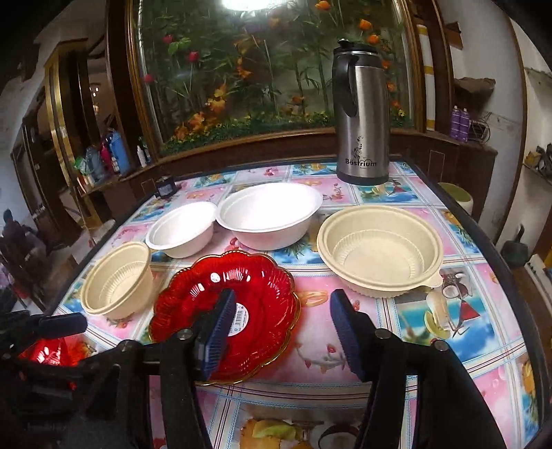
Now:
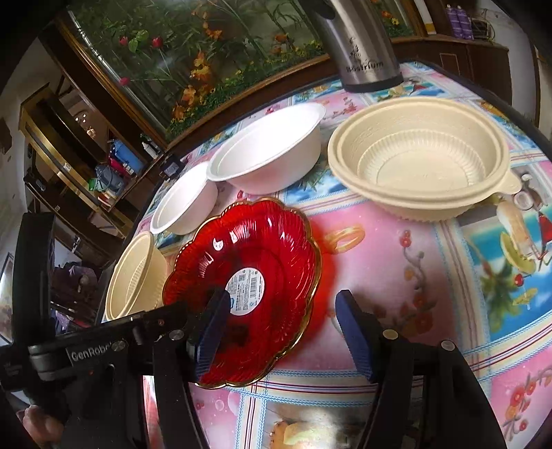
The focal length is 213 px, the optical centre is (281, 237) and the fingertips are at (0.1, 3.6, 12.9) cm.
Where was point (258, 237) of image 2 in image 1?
[248, 281]
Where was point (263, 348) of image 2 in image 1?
[244, 361]
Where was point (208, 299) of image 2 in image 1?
[196, 317]
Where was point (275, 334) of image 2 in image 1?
[255, 353]
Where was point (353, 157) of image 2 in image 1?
[332, 242]
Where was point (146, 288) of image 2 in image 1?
[135, 294]
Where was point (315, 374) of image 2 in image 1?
[282, 385]
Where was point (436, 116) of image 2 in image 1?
[401, 224]
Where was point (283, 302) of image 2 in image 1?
[263, 333]
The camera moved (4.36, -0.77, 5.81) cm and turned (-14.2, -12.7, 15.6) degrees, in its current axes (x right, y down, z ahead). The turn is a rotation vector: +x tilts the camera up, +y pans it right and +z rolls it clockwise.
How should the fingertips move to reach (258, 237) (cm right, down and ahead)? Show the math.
Same point in image 1: (248, 281)
Lens distortion: small
With the camera's turn undone = (248, 281) rotated by (14.2, 12.7, -15.6) degrees = (301, 229)
Shift in x = 301 - 258 = 43 px
Pixels from centre = 301 - 281 = 20 px
Depth = (focal length * move right - pixels from centre * move ahead) / shift = (213 * 4.36 - 20 * 5.81) / 43 = (928.68 - 116.2) / 43 = 812.48 / 43 = 18.9 cm
Right of the camera = (x - centre x) * depth / focal length = (258 - 281) * 18.9 / 213 = -2.0 cm
Down from the camera = (y - centre y) * depth / focal length = (237 - 237) * 18.9 / 213 = 0.0 cm
Offset = (right, down, depth) - fingertips = (-2.0, 0.0, 18.9) - (0.1, 3.6, 12.9) = (-2.1, -3.6, 6.0) cm
Is that point where the fingertips would close? no
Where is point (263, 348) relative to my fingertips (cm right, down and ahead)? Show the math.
Same point in image 1: (244, 361)
Lens distortion: large, but it mostly cancels out here
With the camera's turn undone = (244, 361) rotated by (14.2, 12.7, -15.6) degrees = (317, 297)
Shift in x = 317 - 263 = 54 px
Pixels from centre = 317 - 281 = 36 px
Depth = (focal length * move right - pixels from centre * move ahead) / shift = (213 * 4.36 - 36 * 5.81) / 54 = (928.68 - 209.16) / 54 = 719.52 / 54 = 13.3 cm
Right of the camera: about -1.3 cm
Down from the camera: about 7.7 cm
Offset = (right, down, depth) - fingertips = (-1.3, 7.7, 13.3) - (0.1, 3.6, 12.9) = (-1.4, 4.1, 0.4) cm
Is that point where the fingertips would close? no
